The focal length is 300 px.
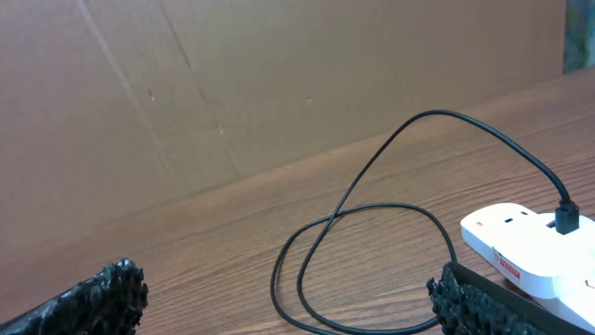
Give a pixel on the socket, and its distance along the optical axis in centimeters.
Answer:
(521, 243), 22.9 centimeters

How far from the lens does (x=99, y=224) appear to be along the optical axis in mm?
716

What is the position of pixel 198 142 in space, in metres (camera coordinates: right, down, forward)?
(-0.203, -0.049, 0.635)

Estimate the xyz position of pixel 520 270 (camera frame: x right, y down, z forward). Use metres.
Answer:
(0.167, 0.077, 0.221)

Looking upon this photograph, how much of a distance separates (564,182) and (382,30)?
1.203ft

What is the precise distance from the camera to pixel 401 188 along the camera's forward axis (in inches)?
17.05

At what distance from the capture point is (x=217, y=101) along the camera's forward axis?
0.601m

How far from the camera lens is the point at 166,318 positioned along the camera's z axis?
1.200ft

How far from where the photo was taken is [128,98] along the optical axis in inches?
23.61

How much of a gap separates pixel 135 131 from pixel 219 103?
19.2 cm

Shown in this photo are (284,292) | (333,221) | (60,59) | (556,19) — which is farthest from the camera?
(60,59)

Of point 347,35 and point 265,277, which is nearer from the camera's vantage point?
point 265,277

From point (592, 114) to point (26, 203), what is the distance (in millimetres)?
1096

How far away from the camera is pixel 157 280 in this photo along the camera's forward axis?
44.1cm

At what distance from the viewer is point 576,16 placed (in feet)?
1.736

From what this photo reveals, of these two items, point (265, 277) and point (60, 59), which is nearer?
point (265, 277)

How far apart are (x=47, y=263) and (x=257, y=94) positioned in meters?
0.563

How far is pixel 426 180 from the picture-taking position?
428 millimetres
